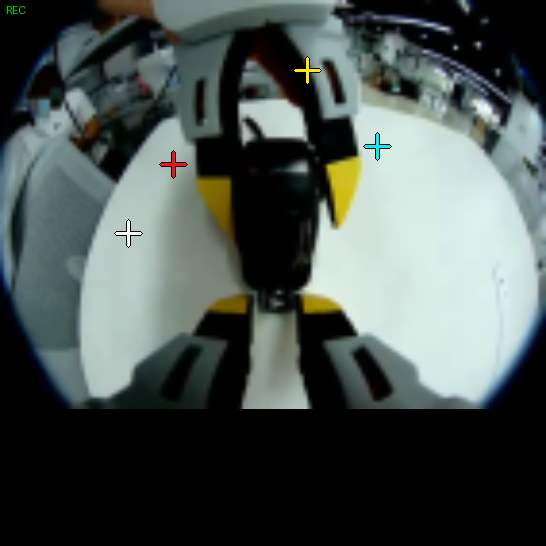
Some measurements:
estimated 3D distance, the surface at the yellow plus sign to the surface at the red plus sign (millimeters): 225
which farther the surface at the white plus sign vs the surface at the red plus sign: surface at the red plus sign
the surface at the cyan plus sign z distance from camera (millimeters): 245
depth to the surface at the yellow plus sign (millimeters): 70
